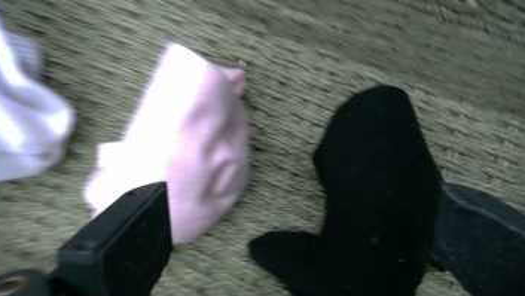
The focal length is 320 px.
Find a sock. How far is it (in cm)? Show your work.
Pixel: (182, 146)
Opposite edges: (126, 126), (248, 175)
Size in pixels = √((248 − 126)² + (175 − 126)²) = 131 px
True size ≈ 6.0 cm
Distance = focal length × true size ÷ size in pixels = 320 × 6.0 ÷ 131 = 14.7 cm
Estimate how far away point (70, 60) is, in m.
0.194
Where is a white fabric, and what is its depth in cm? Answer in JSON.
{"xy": [17, 118], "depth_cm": 15.2}
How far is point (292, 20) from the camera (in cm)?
19.0
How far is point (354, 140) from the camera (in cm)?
16.5
